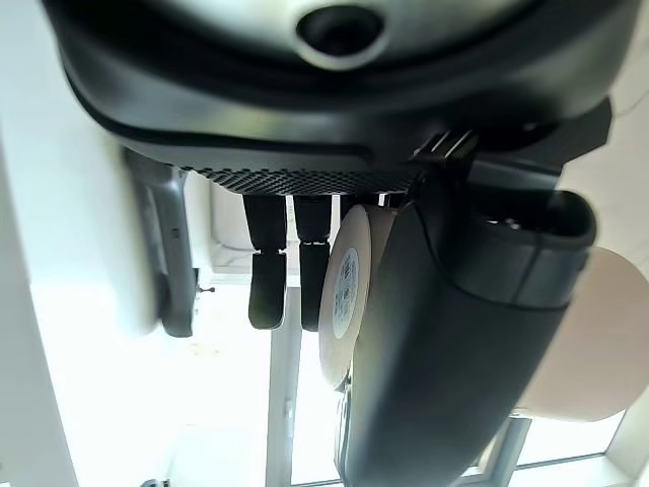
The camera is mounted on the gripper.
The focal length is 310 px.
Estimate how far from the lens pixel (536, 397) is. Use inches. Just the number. 5.4
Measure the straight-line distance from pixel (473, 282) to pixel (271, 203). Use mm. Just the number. 114
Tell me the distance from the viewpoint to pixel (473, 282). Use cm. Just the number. 5.0
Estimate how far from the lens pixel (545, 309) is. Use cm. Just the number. 5.1
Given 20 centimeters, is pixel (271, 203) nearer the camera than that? yes
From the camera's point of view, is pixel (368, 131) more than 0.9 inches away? yes
